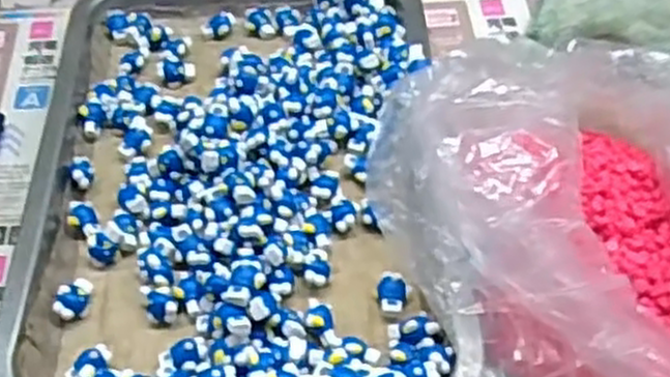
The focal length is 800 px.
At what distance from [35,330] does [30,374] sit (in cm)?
2.2

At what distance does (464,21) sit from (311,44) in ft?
0.339

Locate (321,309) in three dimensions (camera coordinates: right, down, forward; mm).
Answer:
(-7, 54, 354)

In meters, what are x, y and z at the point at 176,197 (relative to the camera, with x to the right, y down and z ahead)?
(-0.081, 0.005, 0.403)

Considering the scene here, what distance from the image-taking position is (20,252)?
14.33 inches

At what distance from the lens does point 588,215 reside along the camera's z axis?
0.381m

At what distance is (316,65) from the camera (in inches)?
18.57

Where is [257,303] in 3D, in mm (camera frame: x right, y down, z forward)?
(-34, 50, 336)

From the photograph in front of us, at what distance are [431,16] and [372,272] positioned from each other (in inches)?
8.33

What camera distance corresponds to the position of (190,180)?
1.334ft

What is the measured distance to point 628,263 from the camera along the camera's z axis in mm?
362

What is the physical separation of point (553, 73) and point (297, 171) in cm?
14.3

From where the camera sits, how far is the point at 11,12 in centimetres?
51.7

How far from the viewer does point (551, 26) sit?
1.637 ft

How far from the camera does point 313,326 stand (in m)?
0.348

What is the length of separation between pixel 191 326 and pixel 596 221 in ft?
0.631

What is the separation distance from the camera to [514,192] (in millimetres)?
311
